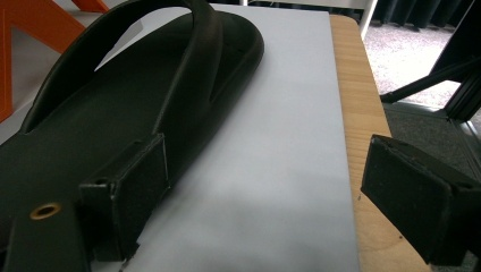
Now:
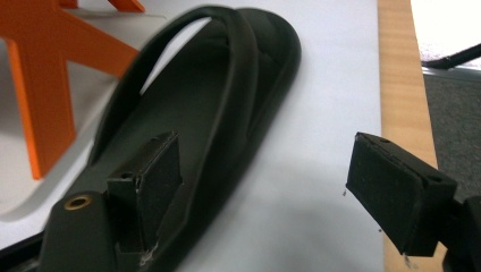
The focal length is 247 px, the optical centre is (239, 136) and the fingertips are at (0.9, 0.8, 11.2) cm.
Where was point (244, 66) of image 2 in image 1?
[209, 40]
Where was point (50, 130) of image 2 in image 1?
out of view
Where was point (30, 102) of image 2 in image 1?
out of view
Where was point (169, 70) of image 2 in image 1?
[130, 54]
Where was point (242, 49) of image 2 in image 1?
[207, 25]
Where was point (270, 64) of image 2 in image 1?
[233, 52]
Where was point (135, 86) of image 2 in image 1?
[89, 61]
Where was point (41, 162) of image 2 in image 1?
out of view
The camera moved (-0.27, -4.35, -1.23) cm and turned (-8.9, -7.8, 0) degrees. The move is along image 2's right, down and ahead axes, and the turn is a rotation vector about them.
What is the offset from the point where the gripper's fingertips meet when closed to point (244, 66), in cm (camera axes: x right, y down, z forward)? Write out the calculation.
In image 1: (209, 40)
Lens distortion: small
With the camera's turn undone = (209, 40) rotated by (8.9, 7.8, 0) degrees = (242, -6)
Parallax in y = -6 - 66 = -72 px
Pixels from centre = -6 - 136 = -142 px
Depth = (focal length × move down - pixels from centre × move ahead) / parallax = (247 × (-4.35) - (-142) × (-1.23)) / (-72) = (-1074.45 - 174.66) / (-72) = -1249.11 / (-72) = 17.3 cm
Right of the camera = (x - centre x) × depth / focal length = (244 - 239) × 17.3 / 247 = 0.4 cm
Down from the camera = (y - centre y) × depth / focal length = (66 - 136) × 17.3 / 247 = -4.9 cm
Offset = (right, down, depth) - fingertips = (0.4, -4.9, 17.3) - (0.9, 0.8, 11.2) = (-0.5, -5.7, 6.1) cm
Between the fingers? no
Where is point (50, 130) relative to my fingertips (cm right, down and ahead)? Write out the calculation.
In image 1: out of view, so can't triangulate
Depth by eye ≈ 17.4 cm
Right of the camera ≈ -13.5 cm
Down from the camera ≈ -0.4 cm
Offset = (right, down, depth) - fingertips = (-13.5, -0.4, 17.4) - (0.9, 0.8, 11.2) = (-14.4, -1.2, 6.2) cm
Between the fingers? no
